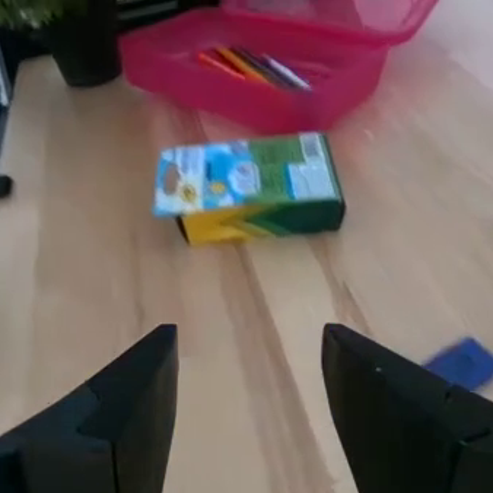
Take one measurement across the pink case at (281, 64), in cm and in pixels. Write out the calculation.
True size ≈ 22.8 cm
Opposite edges: (124, 64), (382, 64)
Size in the image = 382 − 124 = 258 px
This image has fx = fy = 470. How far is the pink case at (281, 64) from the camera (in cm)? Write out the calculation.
Distance = focal length × true size ÷ size in the image = 470 × 22.8 ÷ 258 = 41.5 cm
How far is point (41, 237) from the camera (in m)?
0.340
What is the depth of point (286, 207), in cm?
28.8
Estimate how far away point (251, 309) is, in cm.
26.9
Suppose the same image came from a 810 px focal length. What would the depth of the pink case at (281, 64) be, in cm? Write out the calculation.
Distance = focal length × true size ÷ size in the image = 810 × 22.8 ÷ 258 = 71.6 cm
